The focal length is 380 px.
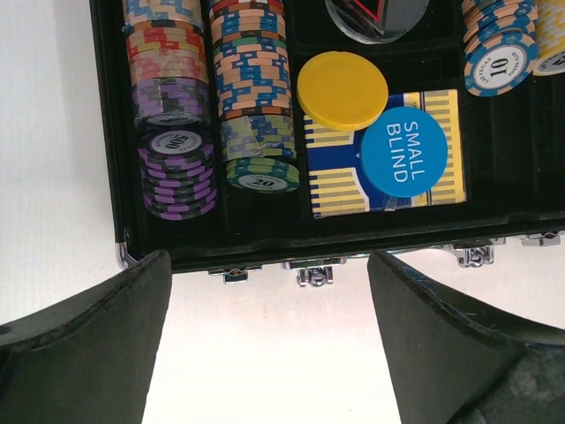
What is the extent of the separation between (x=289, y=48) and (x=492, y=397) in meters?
0.188

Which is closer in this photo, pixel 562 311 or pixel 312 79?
pixel 312 79

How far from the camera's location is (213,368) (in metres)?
0.240

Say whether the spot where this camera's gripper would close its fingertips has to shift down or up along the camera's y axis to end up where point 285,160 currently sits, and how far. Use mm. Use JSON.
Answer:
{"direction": "up", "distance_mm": 45}

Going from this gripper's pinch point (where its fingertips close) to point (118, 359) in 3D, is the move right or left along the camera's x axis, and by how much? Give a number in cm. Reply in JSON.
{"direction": "left", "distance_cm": 3.8}

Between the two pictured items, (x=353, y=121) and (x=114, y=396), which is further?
(x=353, y=121)

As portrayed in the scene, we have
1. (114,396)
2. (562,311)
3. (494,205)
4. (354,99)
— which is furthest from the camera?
(562,311)

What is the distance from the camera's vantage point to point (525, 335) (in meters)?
0.068

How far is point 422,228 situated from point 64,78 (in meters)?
0.222

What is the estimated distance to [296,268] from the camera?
0.204 m

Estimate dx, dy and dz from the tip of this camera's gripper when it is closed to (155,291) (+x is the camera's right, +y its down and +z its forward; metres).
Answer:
(-0.038, 0.009, -0.022)

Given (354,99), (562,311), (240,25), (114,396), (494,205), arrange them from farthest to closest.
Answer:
(562,311)
(494,205)
(354,99)
(240,25)
(114,396)

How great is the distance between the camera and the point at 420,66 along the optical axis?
9.00 inches

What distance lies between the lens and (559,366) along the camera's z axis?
51 mm

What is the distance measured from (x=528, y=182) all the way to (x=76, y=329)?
0.252 m

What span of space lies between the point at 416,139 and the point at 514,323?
149mm

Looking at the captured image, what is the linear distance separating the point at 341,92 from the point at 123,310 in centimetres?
15.7

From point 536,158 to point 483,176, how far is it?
0.030 meters

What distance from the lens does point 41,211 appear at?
221 mm

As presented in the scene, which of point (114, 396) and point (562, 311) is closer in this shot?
point (114, 396)

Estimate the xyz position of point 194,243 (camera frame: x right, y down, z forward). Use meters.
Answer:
(-0.046, 0.017, 0.199)

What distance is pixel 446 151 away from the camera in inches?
8.41

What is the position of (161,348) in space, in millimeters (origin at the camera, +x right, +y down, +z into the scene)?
(-76, 86, 235)

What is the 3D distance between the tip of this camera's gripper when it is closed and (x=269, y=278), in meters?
0.095

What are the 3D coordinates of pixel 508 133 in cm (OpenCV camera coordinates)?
(14.2, -4.9, 24.1)

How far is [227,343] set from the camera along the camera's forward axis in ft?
0.789

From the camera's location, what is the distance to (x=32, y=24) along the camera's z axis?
214mm
